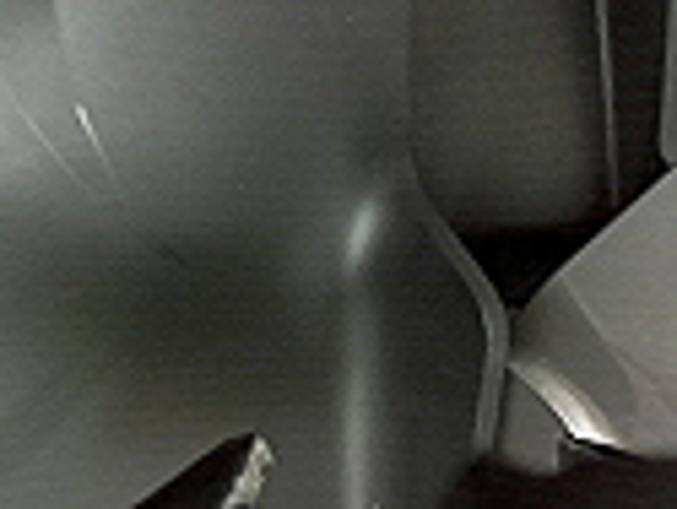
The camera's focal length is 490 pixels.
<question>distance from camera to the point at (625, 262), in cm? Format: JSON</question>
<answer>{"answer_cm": 16.1}</answer>
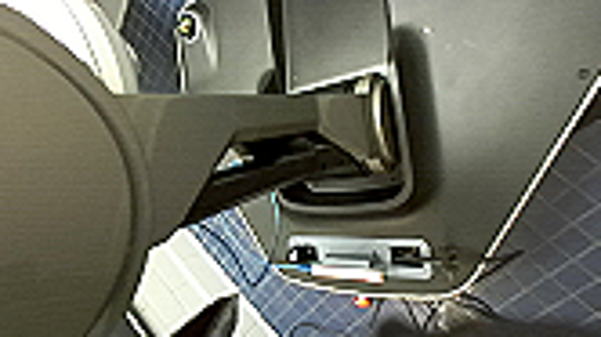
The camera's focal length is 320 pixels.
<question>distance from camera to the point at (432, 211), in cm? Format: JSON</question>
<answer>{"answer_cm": 41.5}</answer>
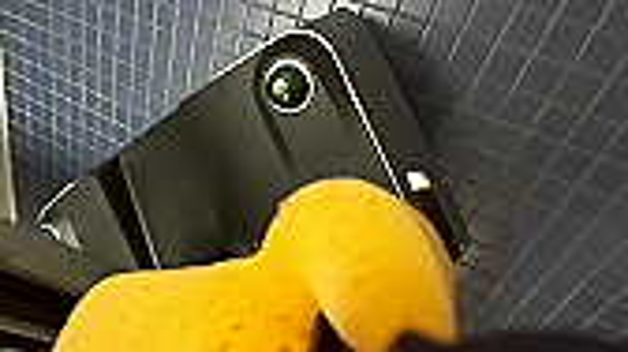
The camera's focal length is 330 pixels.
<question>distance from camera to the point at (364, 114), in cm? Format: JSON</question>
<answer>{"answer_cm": 31.5}</answer>
